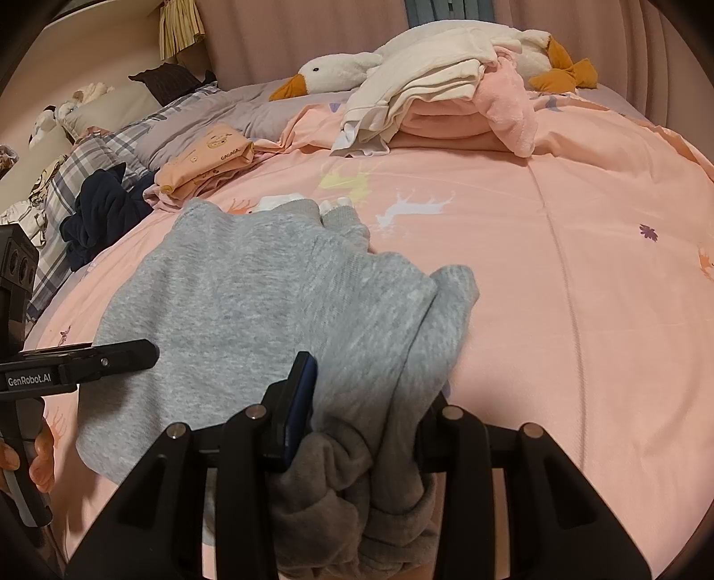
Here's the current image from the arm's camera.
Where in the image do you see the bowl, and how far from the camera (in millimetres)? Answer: I'd need a view that shows the bowl, and this one doesn't.
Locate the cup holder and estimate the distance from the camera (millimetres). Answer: I can't find the cup holder in this picture.
